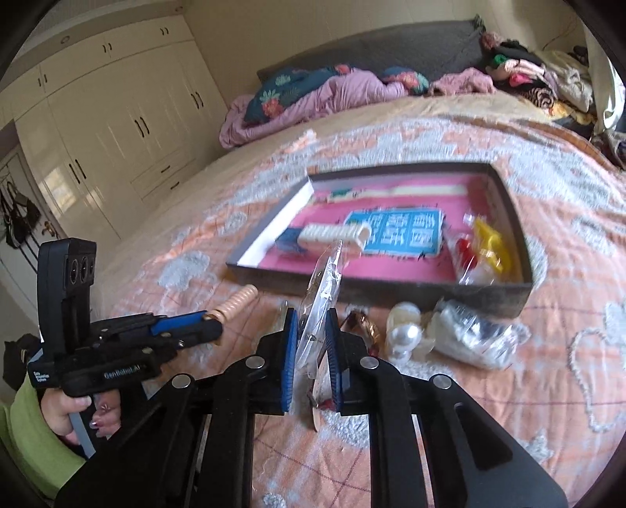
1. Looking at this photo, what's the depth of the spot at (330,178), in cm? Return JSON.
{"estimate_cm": 39.1}
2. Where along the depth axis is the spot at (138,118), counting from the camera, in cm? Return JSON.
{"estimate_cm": 155.9}
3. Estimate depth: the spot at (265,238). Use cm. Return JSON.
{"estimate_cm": 32.2}
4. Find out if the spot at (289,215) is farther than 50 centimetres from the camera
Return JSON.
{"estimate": false}
